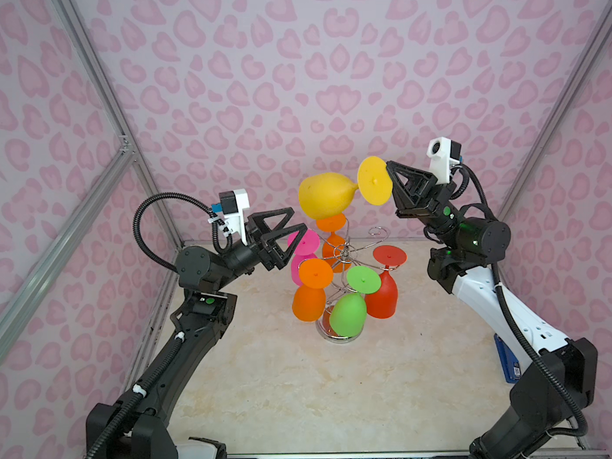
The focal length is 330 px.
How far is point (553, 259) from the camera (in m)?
0.959
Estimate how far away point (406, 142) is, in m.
0.975
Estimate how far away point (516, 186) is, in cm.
106.9
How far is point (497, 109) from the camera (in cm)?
90.3
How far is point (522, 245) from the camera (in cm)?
109.3
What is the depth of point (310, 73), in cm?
84.0
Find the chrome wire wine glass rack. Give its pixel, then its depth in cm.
(343, 255), 76.0 cm
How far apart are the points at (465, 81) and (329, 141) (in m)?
0.387
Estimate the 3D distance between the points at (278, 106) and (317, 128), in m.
0.125
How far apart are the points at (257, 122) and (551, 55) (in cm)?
76.3
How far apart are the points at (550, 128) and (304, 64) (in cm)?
69.7
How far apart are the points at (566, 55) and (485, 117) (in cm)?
20.7
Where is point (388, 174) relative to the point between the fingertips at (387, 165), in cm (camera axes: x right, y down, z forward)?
0.2, 1.4, 0.2
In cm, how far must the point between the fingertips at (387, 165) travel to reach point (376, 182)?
3.8
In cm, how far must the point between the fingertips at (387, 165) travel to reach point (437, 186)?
9.1
